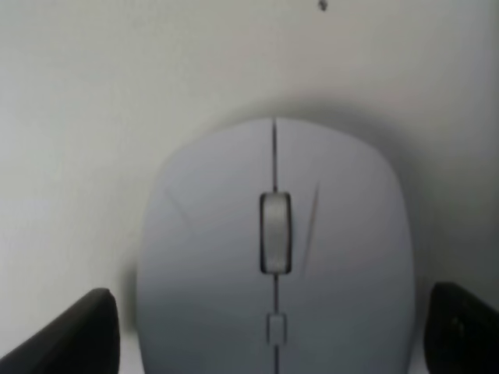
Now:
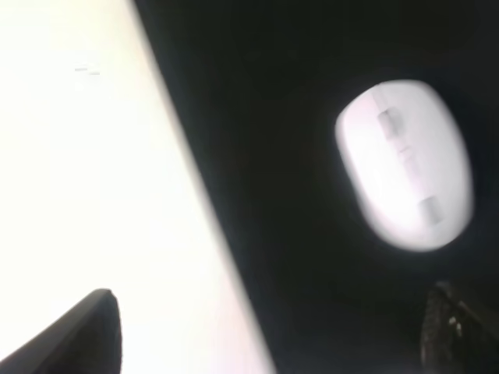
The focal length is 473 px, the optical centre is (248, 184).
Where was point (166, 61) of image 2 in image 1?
out of view
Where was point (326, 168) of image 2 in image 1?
out of view
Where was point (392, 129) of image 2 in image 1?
out of view
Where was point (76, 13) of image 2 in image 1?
out of view
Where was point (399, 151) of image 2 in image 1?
out of view
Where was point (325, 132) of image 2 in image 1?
out of view
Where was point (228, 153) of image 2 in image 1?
out of view
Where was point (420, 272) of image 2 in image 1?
out of view
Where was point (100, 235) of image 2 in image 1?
out of view
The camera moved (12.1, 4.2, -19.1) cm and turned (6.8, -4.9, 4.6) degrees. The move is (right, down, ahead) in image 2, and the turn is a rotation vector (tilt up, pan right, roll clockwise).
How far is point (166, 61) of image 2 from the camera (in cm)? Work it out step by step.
Match in image 1: out of view, so can't triangulate
Estimated depth ~ 29.3 cm
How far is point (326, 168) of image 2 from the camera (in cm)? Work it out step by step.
Match in image 1: out of view, so can't triangulate
Estimated depth ~ 29.4 cm
